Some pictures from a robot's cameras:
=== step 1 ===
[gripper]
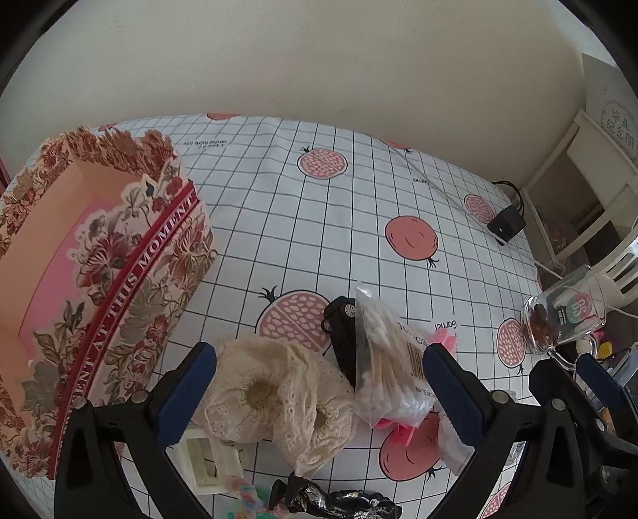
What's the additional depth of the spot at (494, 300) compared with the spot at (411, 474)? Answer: 3.7 inches.
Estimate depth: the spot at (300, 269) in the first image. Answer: 8.5 inches.
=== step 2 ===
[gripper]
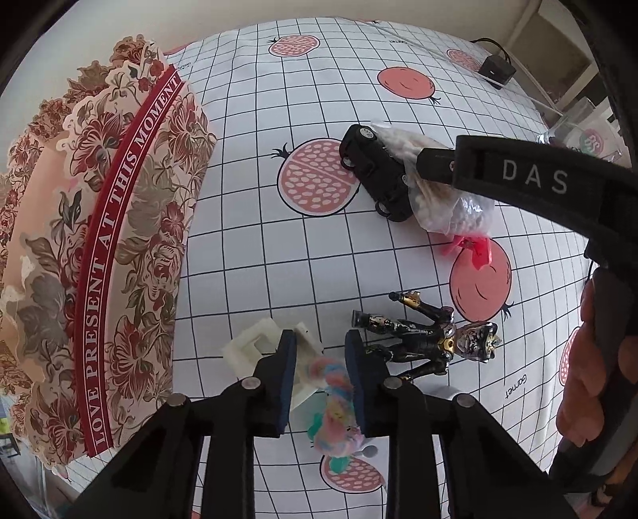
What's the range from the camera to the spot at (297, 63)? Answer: 7.5 inches.
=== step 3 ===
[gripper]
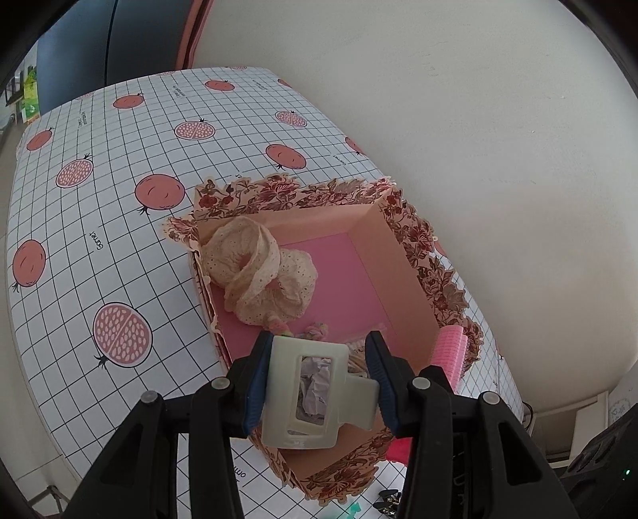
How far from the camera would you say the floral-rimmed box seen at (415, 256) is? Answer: 10.6 inches.
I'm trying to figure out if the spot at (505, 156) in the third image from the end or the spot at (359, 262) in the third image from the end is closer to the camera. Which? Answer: The spot at (359, 262) in the third image from the end.
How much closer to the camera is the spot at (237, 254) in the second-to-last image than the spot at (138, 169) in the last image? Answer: 3.4 inches.
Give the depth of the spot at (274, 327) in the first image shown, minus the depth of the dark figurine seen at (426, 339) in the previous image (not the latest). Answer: 2.5 inches.
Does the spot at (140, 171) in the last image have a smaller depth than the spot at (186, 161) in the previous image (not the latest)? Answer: No.
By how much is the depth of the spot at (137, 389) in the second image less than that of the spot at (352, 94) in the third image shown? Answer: 14.9 inches.
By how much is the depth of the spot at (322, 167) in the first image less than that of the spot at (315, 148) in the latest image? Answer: 5.3 inches.
